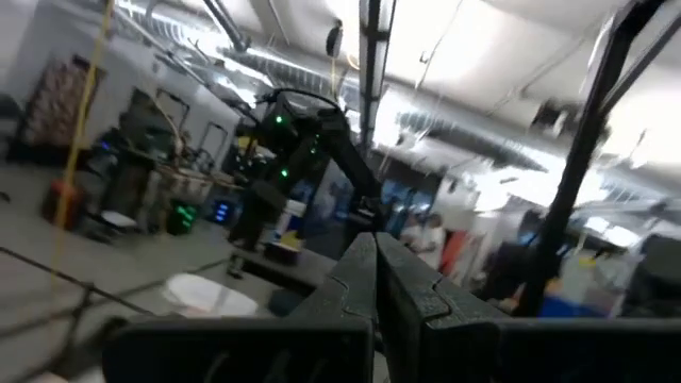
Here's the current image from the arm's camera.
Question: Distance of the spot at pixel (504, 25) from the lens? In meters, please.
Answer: Somewhere near 2.967m.

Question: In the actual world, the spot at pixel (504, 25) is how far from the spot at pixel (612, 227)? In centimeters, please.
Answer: Roughly 307.3cm.

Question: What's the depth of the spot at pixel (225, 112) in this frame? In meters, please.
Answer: Looks like 5.307m.

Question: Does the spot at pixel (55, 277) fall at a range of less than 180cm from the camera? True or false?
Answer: false

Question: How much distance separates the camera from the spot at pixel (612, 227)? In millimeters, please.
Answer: About 4322mm from the camera.

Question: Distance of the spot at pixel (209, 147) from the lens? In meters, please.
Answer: The depth is 5.169m.

